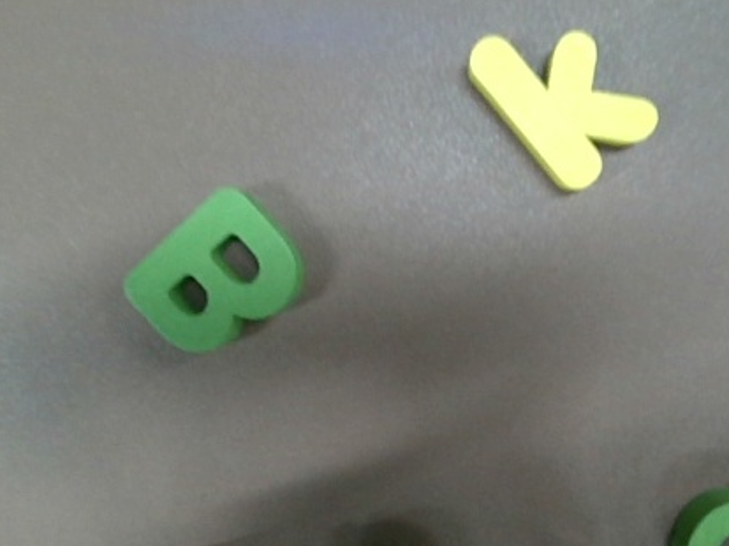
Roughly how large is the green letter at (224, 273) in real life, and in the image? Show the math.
Real size ≈ 3.1 cm
Edge pixels: (160, 334), (276, 225)
Size in pixels = sqrt((276 - 160)^2 + (334 - 225)^2) = 159 px
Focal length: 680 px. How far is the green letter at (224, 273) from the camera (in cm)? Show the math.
Distance from the camera = focal length * real size / size in pixels = 680 * 3.1 / 159 = 13.3 cm
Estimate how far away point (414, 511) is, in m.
0.146
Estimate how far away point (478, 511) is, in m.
0.146
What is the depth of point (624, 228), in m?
0.137
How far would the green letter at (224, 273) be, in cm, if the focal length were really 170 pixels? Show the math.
Distance from the camera = focal length * real size / size in pixels = 170 * 3.1 / 159 = 3.3 cm
